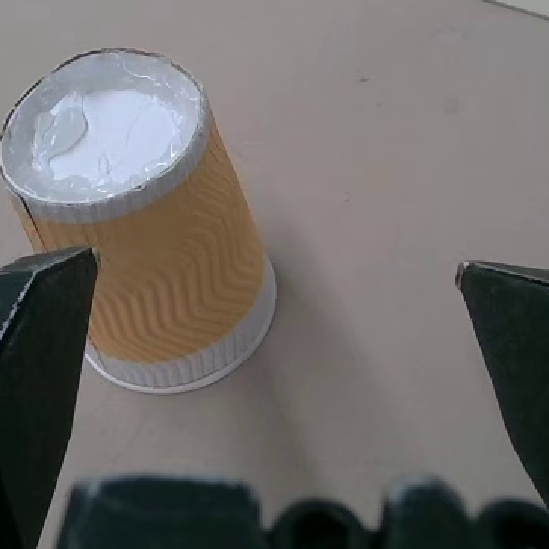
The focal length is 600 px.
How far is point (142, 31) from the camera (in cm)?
31.6
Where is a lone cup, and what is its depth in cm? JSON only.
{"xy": [138, 232], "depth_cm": 14.4}
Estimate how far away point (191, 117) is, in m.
0.149
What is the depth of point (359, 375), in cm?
18.6
